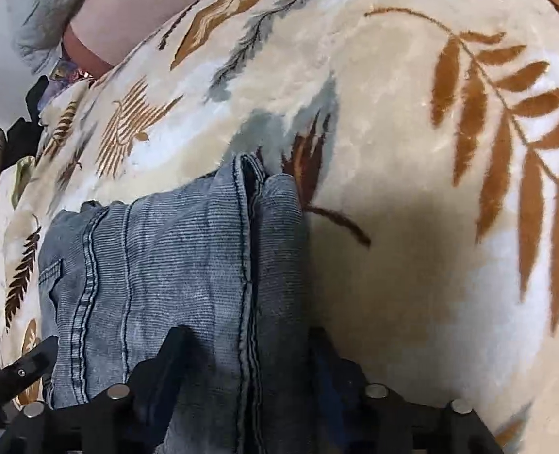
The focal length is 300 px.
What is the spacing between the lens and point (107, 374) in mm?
114

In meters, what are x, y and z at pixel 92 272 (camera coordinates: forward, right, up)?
(0.138, -0.101, -0.024)

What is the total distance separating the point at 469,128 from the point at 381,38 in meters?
0.057

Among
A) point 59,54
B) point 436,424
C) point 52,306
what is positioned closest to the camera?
point 436,424

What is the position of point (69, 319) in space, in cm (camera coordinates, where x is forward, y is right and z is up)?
(13.2, -11.8, -5.1)

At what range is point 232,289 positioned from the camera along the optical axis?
0.354 feet

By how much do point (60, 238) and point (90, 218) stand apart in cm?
3.7

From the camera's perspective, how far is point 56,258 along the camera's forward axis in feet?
0.537

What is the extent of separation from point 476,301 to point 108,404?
0.379 feet

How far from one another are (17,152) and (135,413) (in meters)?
0.887

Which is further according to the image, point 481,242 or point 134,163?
point 134,163

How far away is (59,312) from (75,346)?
31mm

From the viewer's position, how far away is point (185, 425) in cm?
9.4

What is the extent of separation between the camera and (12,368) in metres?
0.113

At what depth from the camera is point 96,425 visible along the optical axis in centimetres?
5.2

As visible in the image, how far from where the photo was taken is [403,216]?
0.335ft

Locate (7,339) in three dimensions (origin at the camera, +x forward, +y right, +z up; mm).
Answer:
(351, -503, -201)

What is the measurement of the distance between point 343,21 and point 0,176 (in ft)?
2.834

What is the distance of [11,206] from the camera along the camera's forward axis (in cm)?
48.3

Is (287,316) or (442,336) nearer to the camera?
(442,336)

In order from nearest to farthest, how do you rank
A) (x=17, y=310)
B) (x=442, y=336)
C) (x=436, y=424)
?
(x=436, y=424), (x=442, y=336), (x=17, y=310)

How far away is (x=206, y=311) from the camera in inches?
4.28
